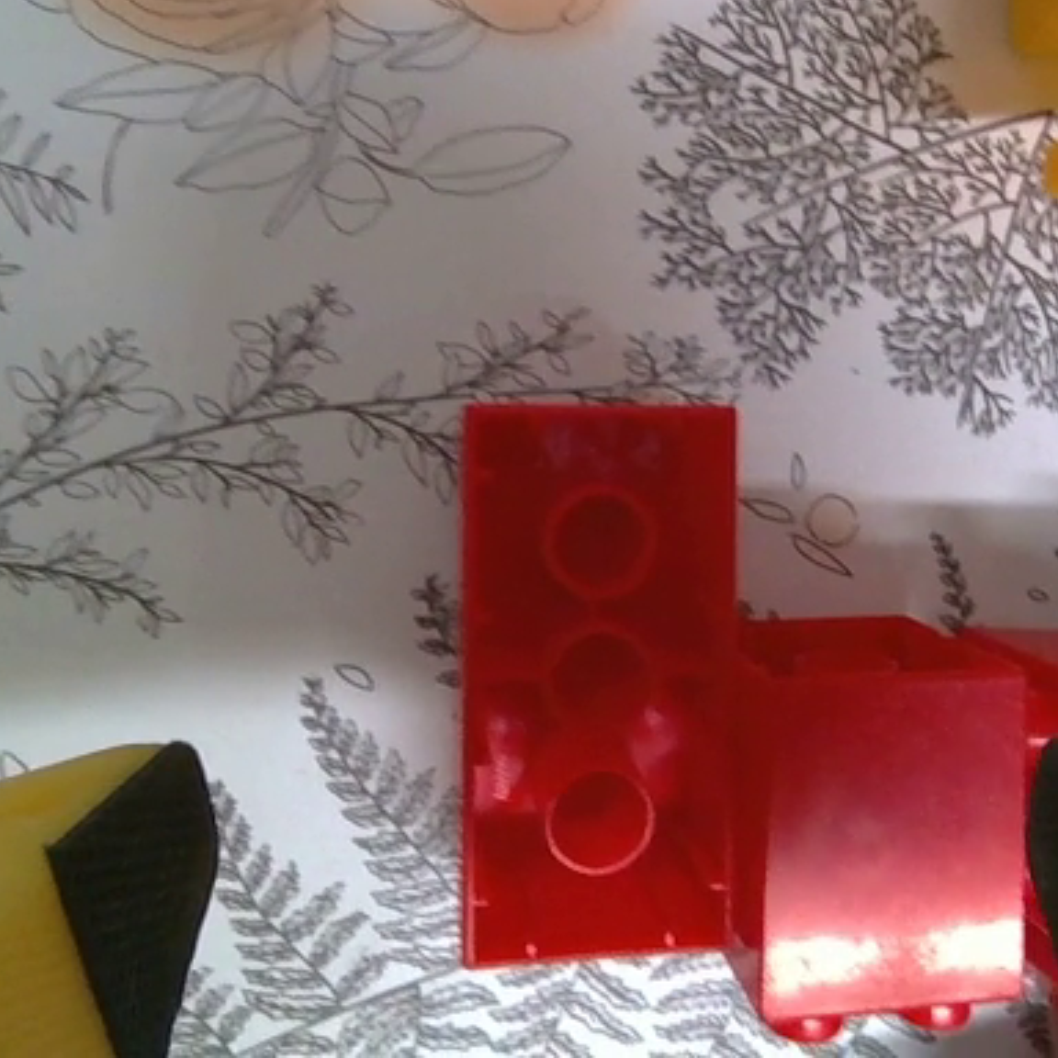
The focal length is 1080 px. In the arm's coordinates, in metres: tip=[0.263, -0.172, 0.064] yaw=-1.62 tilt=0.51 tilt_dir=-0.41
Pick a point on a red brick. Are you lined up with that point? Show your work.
Red brick: pixel (596, 714)
Where the gripper would land: (566, 704)
Error right in the picture ≈ 0.003 m
Error up in the picture ≈ -0.002 m
Picture right, in the arm's axes = (cos(yaw), sin(yaw)) = (cos(-1.62), sin(-1.62)) = (-0.049, -0.999)
Picture up, in the arm's axes = (-sin(yaw), cos(yaw)) = (0.999, -0.049)
Move = error right × picture right + error up × picture up = 0.003 × (-0.049, -0.999) + (-0.002) × (0.999, -0.049) = (-0.002, -0.003) m
Target = tip + move = (0.263, -0.172) + (-0.002, -0.003) = (0.261, -0.175) m
Length of the move = √((-0.002)² + (-0.003)²) = 0.004 m
Lined up (within 0.02 m)? 0.004 < 0.02, so yes
